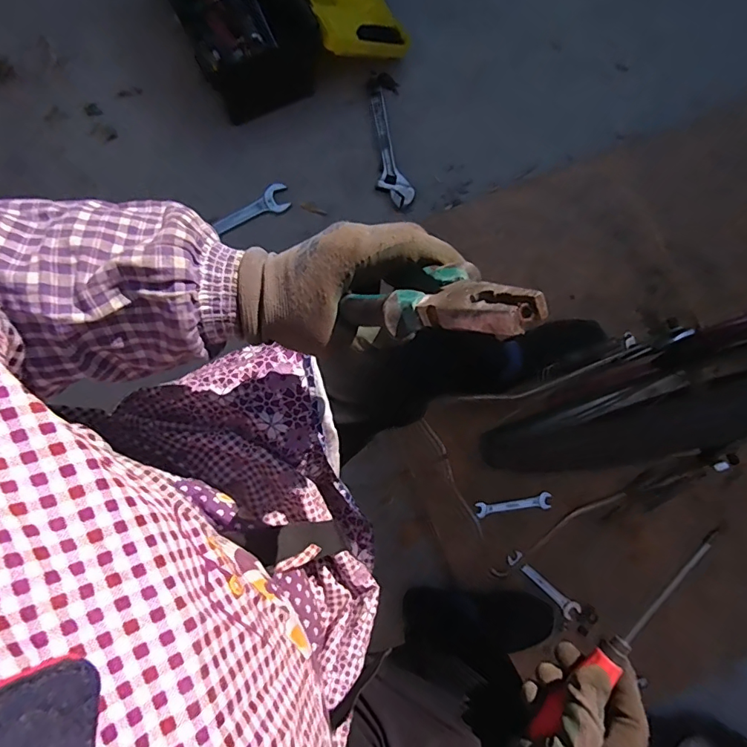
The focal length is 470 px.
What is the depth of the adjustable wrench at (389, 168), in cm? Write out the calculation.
Edge pixels: (370, 97), (407, 208)
Actual span across the line of sight ≈ 24.8 cm
Apparent span = √((407 - 370)² + (208 - 97)²) = 117 px
Depth = focal length · actual span / apparent span = 470 · 24.8 / 117 = 99.6 cm
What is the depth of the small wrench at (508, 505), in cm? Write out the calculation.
Edge pixels: (474, 510), (552, 500)
Actual span across the line of sight ≈ 14.6 cm
Apparent span = √((552 - 474)² + (510 - 500)²) = 79 px
Depth = focal length · actual span / apparent span = 470 · 14.6 / 79 = 86.9 cm
